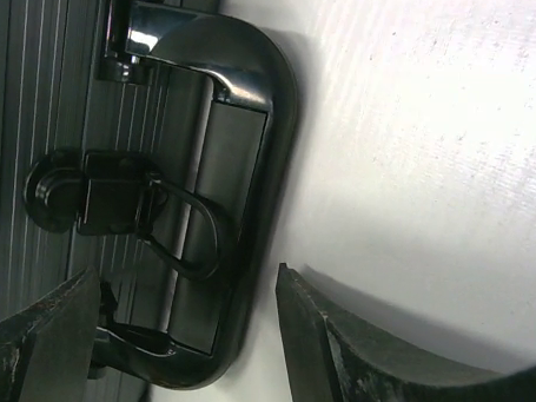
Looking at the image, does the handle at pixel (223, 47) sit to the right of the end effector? Yes.
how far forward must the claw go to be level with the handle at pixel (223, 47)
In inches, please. 1.9 in forward.
